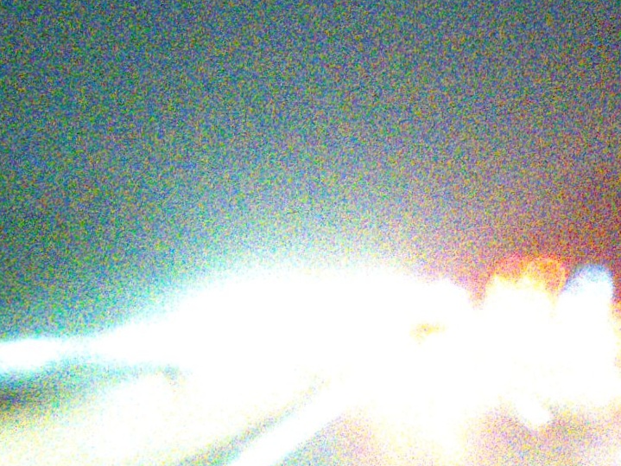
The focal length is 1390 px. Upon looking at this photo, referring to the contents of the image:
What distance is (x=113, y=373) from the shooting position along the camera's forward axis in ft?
49.6

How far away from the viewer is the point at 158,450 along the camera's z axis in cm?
1499

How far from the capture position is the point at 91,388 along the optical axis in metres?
14.7

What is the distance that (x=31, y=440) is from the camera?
1093 centimetres

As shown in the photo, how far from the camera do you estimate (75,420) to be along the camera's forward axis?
40.1 feet

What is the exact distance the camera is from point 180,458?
15869 millimetres

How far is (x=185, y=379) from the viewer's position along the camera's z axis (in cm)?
1791

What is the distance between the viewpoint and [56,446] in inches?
459

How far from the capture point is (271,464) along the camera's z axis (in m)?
15.9
